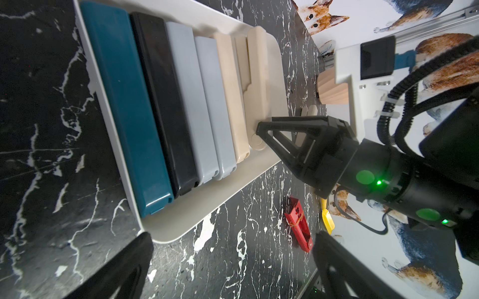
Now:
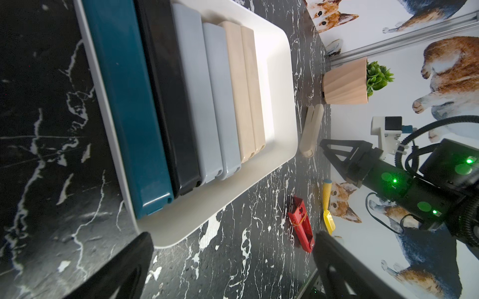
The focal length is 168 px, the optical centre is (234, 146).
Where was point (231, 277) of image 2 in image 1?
[227, 278]
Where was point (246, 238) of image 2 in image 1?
[242, 239]
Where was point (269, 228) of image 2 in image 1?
[265, 229]
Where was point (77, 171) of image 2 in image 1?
[72, 180]
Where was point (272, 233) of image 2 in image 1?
[268, 234]
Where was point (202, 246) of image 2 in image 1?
[197, 248]
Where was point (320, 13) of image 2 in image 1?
[311, 15]
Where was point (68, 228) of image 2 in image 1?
[64, 234]
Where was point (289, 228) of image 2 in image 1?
[286, 228]
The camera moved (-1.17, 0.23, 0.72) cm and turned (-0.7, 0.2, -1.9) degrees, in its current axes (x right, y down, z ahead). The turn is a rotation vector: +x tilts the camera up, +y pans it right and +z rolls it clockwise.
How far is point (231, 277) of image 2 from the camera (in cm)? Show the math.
Same point in image 1: (227, 278)
Lens distortion: small, but non-square pixels can throw off triangulation
Depth by eye ~ 22.5 cm
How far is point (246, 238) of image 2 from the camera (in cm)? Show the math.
Same point in image 1: (242, 239)
Lens distortion: small, but non-square pixels can throw off triangulation
Depth by eye ~ 25.0 cm
